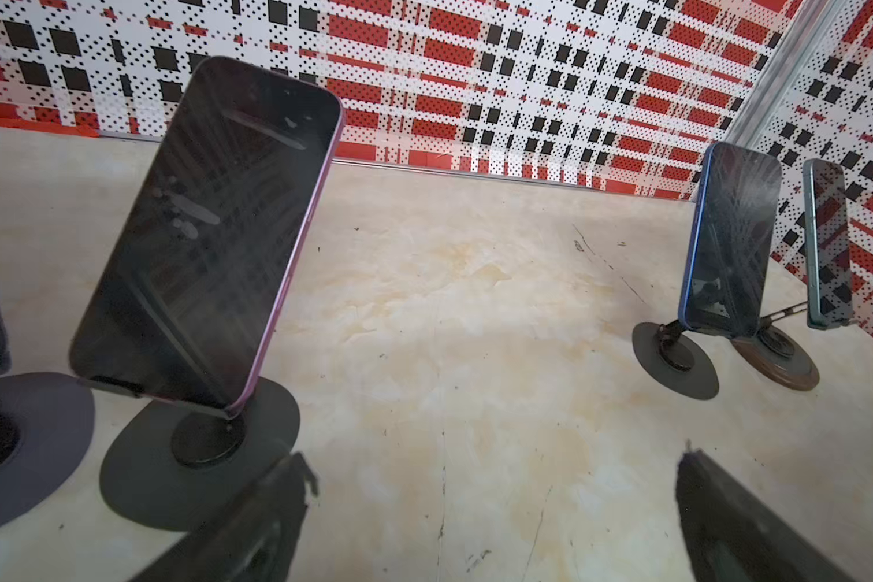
If a wiper moved leftward across the whole photo, which would it pass later, the black phone at (739,179) or the purple-edged phone at (177,326)? the purple-edged phone
If this were one lens of a stereo pair, which would show the larger disparity between left and right images: the black phone at (739,179) or the purple-edged phone at (177,326)? the purple-edged phone
If a fog effect that thickens with distance were added to this image, which of the black phone at (739,179) or the purple-edged phone at (177,326) would stay more clearly visible? the purple-edged phone
Mirror this picture across its horizontal midline: is the dark grey metal stand at (184,458) now right or left of centre? left
If the camera panned right, would the dark grey metal stand at (184,458)'s distance from the centre of the view grow? yes
Turn this photo 90° to the right: does the purple-edged phone at (177,326) end up below or above the black phone at (739,179)? above
